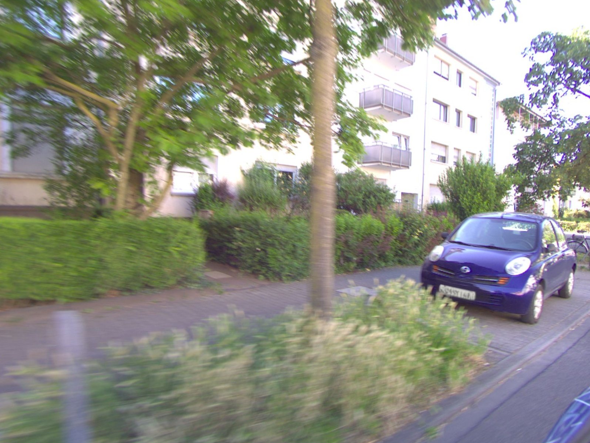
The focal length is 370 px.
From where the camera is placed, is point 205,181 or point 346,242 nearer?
point 346,242

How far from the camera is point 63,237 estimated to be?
4484 mm

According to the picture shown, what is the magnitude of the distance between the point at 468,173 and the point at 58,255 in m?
12.4

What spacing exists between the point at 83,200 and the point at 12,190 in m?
3.37

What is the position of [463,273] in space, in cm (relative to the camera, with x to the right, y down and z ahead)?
(247, 72, 542)

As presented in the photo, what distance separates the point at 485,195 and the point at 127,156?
1139 cm

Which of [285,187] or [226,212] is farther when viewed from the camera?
[285,187]

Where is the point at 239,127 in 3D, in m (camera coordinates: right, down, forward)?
(-0.77, -1.25, 5.05)

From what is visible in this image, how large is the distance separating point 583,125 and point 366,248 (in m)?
8.96

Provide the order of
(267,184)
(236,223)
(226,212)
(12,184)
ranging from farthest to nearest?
(267,184) → (12,184) → (226,212) → (236,223)

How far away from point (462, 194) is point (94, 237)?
1169cm

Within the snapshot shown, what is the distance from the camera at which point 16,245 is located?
4.18 m

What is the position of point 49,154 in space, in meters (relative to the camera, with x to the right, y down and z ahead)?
(-6.93, -1.83, 10.27)

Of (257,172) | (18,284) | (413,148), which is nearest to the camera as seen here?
(18,284)

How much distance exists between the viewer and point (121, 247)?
4.93m

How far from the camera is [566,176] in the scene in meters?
12.9

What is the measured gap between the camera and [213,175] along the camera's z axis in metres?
12.2

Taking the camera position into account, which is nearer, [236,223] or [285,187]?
[236,223]

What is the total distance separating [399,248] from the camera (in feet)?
32.3

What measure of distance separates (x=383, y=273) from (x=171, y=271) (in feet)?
15.3

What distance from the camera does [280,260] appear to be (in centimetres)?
711

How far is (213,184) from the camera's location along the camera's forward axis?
12.0 meters

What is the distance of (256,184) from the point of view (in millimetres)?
12704
